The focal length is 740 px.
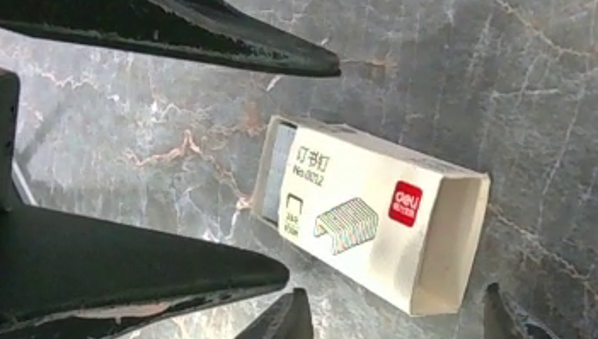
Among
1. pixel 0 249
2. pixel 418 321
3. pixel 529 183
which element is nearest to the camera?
pixel 529 183

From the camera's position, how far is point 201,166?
270 mm

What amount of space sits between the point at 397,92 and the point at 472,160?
0.104 feet

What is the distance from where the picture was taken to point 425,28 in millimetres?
175

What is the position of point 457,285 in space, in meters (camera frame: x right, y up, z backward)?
(0.035, -0.025, -0.156)

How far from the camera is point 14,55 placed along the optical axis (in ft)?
1.631

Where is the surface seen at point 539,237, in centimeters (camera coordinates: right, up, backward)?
(4.8, -1.4, -14.2)

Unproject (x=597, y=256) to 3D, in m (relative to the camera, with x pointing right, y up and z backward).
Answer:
(0.056, -0.016, -0.130)

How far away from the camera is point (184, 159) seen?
0.921 ft

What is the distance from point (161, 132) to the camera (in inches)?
11.86

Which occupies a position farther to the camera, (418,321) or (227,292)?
(227,292)

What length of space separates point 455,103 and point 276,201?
5.9cm

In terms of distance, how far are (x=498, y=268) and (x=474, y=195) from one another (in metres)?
0.016

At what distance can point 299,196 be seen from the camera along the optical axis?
0.604 feet

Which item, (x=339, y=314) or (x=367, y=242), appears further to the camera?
(x=339, y=314)

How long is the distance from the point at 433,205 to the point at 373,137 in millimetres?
41

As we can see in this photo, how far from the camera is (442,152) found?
16.7 centimetres

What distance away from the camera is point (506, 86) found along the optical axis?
0.152m

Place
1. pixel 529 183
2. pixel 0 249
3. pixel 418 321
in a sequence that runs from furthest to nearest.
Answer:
pixel 0 249 > pixel 418 321 > pixel 529 183

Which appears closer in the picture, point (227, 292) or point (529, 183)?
point (529, 183)

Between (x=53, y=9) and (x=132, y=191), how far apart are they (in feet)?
0.611

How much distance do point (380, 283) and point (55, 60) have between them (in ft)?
1.027

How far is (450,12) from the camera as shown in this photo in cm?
16.8
